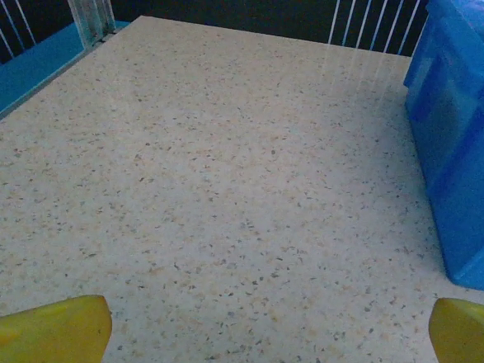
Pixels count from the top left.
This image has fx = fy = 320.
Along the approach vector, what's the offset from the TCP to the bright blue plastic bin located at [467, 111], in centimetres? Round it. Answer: 12 cm
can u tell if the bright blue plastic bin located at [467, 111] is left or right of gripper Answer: right
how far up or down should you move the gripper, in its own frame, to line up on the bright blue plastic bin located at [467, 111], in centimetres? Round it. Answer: up by 3 cm
